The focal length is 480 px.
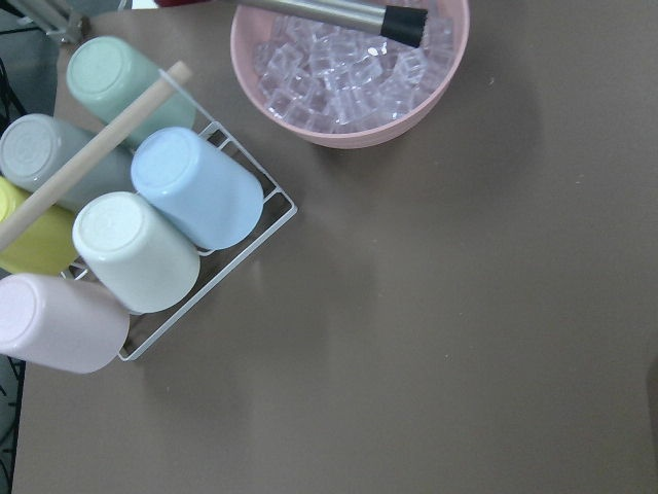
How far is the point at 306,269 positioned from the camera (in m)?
0.455

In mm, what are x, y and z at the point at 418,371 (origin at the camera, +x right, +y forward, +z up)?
(78, 419, -106)

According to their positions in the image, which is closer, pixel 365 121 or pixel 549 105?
pixel 365 121

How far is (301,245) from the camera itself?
0.461 m

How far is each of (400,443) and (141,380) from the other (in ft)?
0.826

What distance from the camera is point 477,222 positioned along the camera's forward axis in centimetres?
43.5

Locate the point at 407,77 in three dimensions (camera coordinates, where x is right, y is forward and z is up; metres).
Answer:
(0.065, 0.397, 0.143)

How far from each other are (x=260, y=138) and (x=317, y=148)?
0.061 meters

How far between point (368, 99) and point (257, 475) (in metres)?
0.343

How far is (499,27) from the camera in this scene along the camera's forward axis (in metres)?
0.467

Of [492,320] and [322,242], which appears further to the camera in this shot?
[322,242]

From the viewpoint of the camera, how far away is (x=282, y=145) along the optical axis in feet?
1.591

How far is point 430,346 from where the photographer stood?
0.422 m

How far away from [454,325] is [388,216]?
11.6cm

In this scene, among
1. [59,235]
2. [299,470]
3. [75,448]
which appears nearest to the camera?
[59,235]

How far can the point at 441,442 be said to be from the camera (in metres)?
0.405

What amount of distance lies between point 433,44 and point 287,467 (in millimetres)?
385

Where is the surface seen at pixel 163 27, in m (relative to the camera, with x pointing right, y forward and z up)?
(-0.187, 0.539, 0.251)

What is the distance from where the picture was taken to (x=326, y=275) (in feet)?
1.478

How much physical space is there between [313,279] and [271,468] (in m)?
0.173

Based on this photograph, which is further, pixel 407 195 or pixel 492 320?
pixel 407 195

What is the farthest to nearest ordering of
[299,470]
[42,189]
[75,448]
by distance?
[75,448] > [299,470] > [42,189]

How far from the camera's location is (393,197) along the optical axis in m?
0.454
